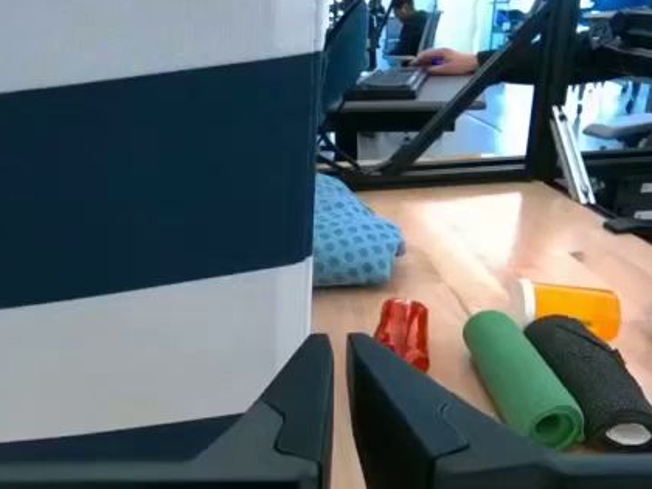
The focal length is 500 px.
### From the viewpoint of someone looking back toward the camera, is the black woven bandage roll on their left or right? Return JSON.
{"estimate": "left"}

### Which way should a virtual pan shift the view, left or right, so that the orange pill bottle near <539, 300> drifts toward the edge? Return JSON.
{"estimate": "left"}

